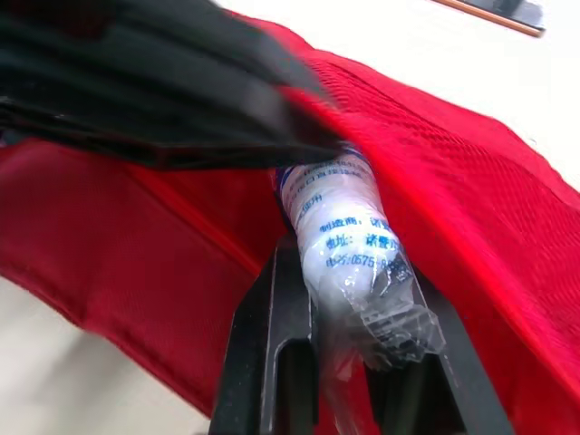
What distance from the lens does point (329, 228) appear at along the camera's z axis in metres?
0.063

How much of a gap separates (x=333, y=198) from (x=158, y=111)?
0.035 m

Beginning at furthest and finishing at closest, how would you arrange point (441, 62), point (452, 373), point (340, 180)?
1. point (441, 62)
2. point (340, 180)
3. point (452, 373)

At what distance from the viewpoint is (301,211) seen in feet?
0.238

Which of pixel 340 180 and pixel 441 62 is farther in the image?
pixel 441 62

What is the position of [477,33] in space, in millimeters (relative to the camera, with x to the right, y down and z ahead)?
(151, -152, 289)

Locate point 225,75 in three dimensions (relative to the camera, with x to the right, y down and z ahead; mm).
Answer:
(-12, -25, 63)

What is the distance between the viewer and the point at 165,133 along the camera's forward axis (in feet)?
0.205

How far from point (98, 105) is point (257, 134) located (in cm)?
2.8

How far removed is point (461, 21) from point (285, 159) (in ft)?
1.004

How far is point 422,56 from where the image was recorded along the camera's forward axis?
246mm

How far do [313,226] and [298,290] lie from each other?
0.012m

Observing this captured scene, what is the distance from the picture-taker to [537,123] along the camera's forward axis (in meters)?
0.213

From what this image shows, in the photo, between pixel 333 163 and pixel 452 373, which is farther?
pixel 333 163

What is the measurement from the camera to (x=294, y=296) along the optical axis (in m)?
0.063

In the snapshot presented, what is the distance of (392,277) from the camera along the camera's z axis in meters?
0.061

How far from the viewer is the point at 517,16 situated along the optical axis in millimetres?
307

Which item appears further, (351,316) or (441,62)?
(441,62)

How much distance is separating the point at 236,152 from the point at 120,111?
22 mm

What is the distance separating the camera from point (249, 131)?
2.63 inches

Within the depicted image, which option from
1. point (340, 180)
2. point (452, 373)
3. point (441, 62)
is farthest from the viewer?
point (441, 62)

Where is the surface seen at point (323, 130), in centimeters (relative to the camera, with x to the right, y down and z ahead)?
(0.6, -1.9, 7.7)
